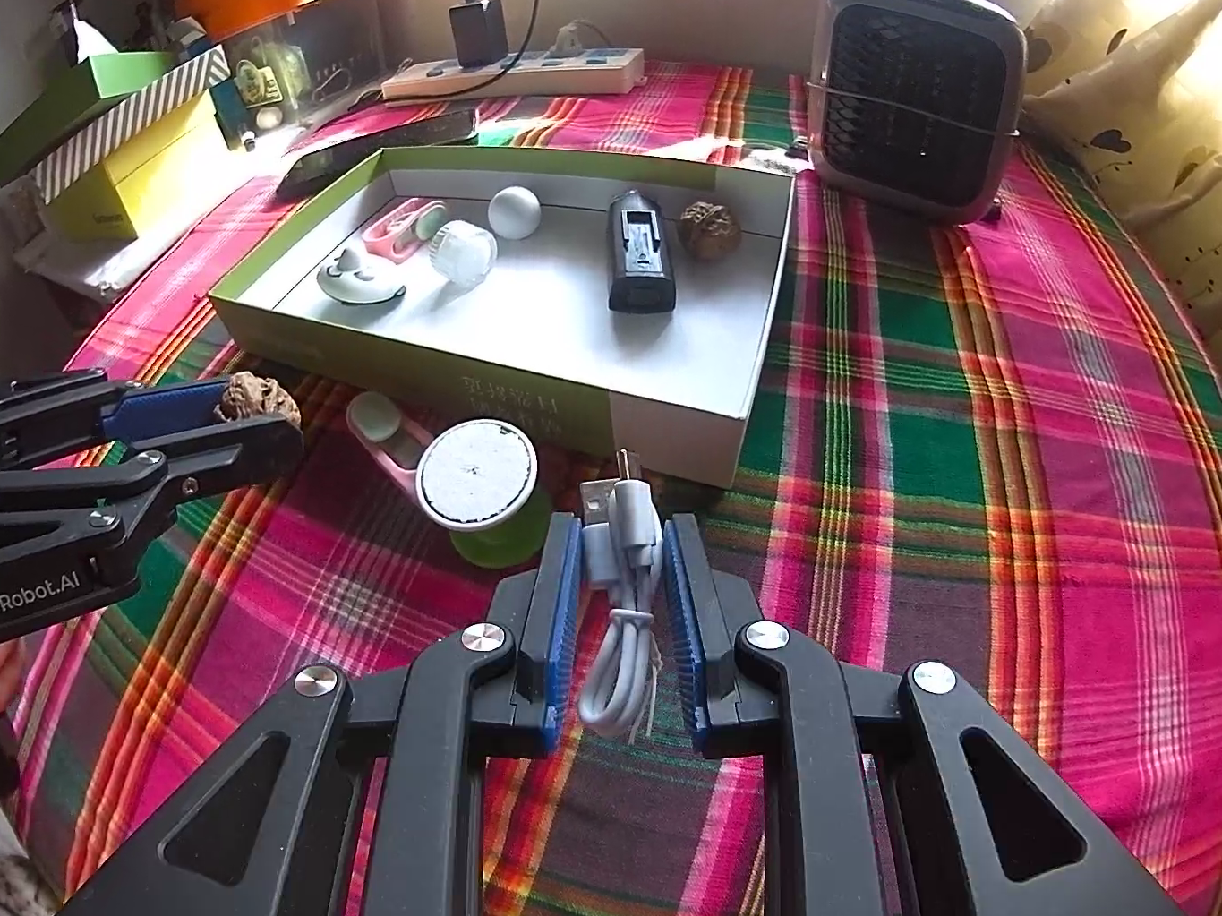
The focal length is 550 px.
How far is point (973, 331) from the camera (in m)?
0.209
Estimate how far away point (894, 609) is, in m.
0.137
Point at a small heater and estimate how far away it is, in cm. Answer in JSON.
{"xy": [916, 76], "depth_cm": 21.4}
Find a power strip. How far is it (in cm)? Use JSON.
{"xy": [598, 72], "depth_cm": 40.8}
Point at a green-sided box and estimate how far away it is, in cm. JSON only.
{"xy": [548, 314], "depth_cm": 22.6}
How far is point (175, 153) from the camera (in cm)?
37.7
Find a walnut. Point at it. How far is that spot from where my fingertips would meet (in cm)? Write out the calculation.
Where the fingertips would meet: pixel (621, 544), depth ≈ 12.9 cm
Walnut: pixel (707, 226), depth ≈ 22.6 cm
Ahead = object depth - fingertip depth = 22.6 - 12.9 = 9.7 cm
Right of the fingertips ≈ 3.8 cm
Down from the fingertips ≈ -10.7 cm
Straight-line distance = √(ahead² + right² + down²) = √(9.7² + 3.8² + (-10.7)²) = 14.9 cm
